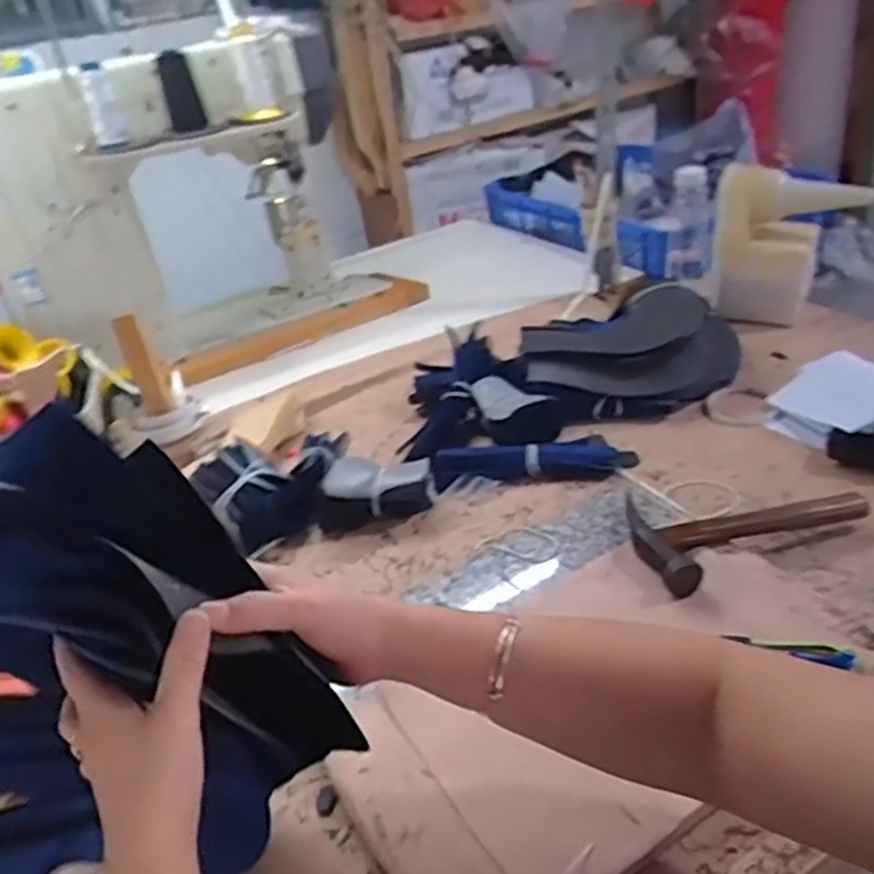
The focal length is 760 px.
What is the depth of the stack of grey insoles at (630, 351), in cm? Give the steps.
Endpoints: (535, 385), (726, 321)
Physical span ≈ 25.5 cm
Span in the image = √((726 − 535)² + (385 − 321)²) = 201 px
Distance from the camera = focal length × physical span / span in the image = 760 × 25.5 / 201 = 96.4 cm
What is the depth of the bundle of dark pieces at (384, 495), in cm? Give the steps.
Endpoints: (316, 502), (433, 476)
Physical span ≈ 12.9 cm
Span in the image = √((433 − 316)² + (502 − 476)²) = 120 px
Distance from the camera = focal length × physical span / span in the image = 760 × 12.9 / 120 = 81.7 cm
